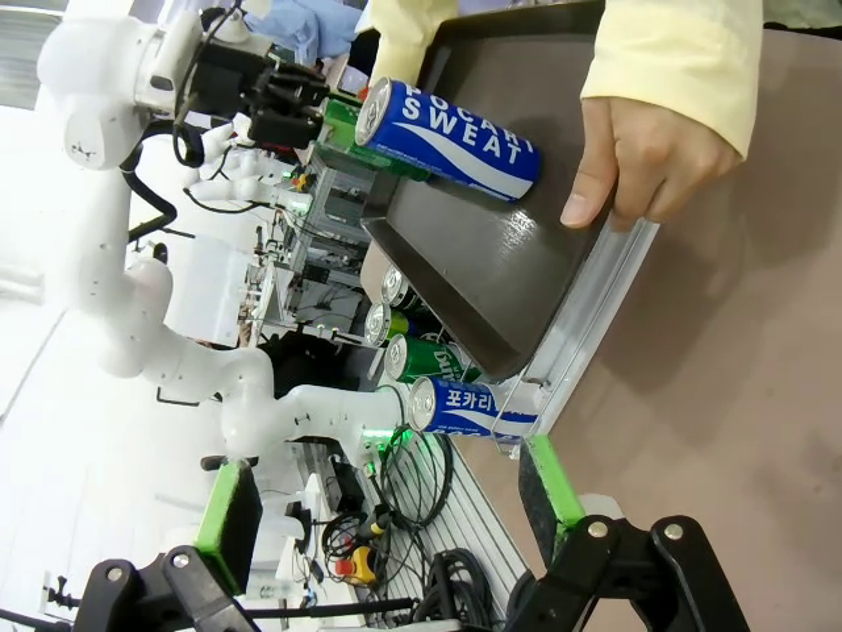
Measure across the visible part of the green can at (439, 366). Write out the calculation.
Real size: about 10.6 cm
Edges: (385, 355), (478, 375)
Size in pixels = sqrt((478 - 385)^2 + (375 - 355)^2) = 95 px
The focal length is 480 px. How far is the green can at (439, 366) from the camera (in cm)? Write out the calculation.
Distance from the camera = focal length * real size / size in pixels = 480 * 10.6 / 95 = 53.6 cm
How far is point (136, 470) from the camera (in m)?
2.723
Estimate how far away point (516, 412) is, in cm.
46.9
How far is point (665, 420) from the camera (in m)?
0.368
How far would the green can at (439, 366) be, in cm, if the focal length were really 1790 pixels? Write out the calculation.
Distance from the camera = focal length * real size / size in pixels = 1790 * 10.6 / 95 = 199.7 cm
